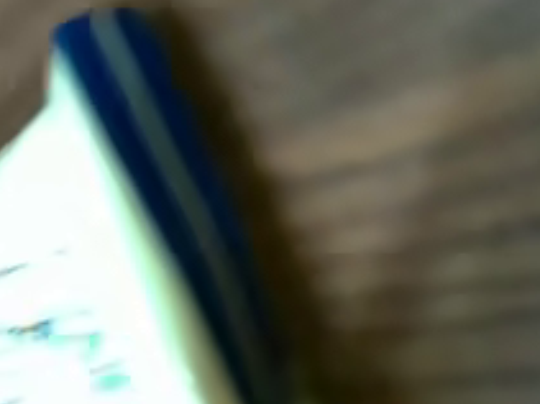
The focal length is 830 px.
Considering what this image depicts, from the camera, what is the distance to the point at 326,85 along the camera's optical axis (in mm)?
114

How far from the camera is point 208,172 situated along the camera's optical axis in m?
0.130

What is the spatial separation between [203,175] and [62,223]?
1.09 inches

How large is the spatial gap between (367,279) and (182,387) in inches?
1.34

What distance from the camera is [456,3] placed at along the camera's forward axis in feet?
0.324

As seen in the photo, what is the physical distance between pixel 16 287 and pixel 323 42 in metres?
0.077

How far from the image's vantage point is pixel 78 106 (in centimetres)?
12.6

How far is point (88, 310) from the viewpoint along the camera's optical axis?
14.5cm

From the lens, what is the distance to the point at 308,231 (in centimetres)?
12.7

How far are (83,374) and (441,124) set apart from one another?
0.270 feet

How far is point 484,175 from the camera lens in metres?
0.106

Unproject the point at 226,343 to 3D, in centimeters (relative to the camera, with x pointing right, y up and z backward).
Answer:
(-0.6, -2.2, -13.0)

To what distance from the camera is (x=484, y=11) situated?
97 mm

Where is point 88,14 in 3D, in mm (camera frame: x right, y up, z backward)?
(-25, 27, -126)

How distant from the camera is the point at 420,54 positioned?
0.342 ft

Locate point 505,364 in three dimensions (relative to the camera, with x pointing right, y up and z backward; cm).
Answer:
(3.4, -2.3, -11.6)

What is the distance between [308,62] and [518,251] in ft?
0.126
